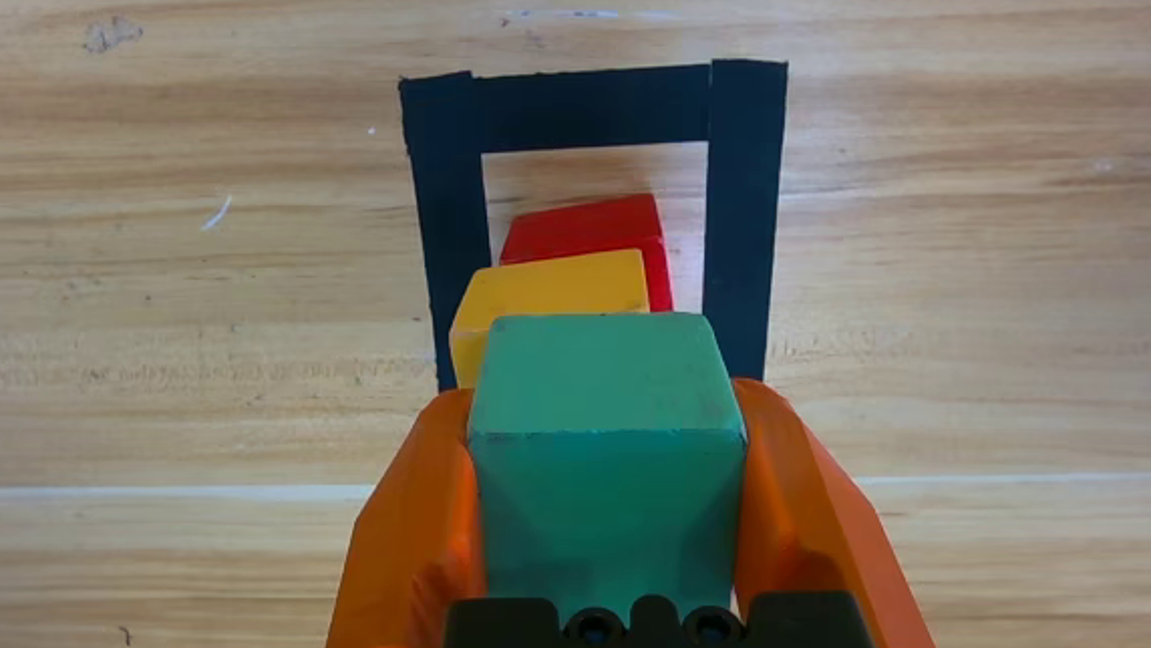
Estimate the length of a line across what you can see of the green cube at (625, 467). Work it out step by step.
Physical span ≈ 3.9 cm
Opposite edges: (475, 467), (743, 467)
Apparent span = 743 − 475 = 268 px
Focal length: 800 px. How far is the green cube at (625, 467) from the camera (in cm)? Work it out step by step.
Depth = focal length × physical span / apparent span = 800 × 3.9 / 268 = 11.6 cm
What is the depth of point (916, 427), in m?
0.250
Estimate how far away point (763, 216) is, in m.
0.223
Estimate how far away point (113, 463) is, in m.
0.273
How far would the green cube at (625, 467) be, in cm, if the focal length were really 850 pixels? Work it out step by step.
Depth = focal length × physical span / apparent span = 850 × 3.9 / 268 = 12.4 cm
